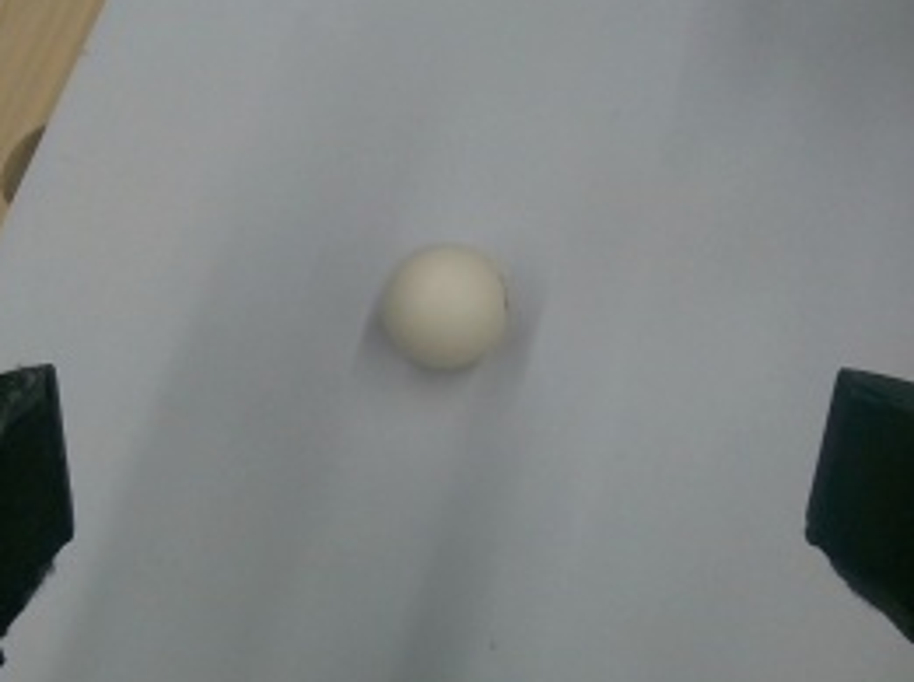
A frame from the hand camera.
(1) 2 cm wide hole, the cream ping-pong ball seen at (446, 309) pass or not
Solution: No.
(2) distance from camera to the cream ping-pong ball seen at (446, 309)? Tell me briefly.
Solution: 23.0 cm, roughly.
